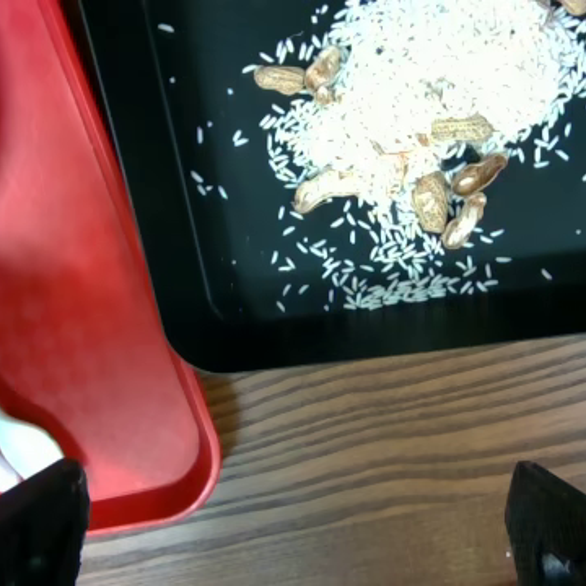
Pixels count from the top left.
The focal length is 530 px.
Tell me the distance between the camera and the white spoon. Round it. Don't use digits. Twenty-nine centimetres.
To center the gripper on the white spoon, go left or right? Left.
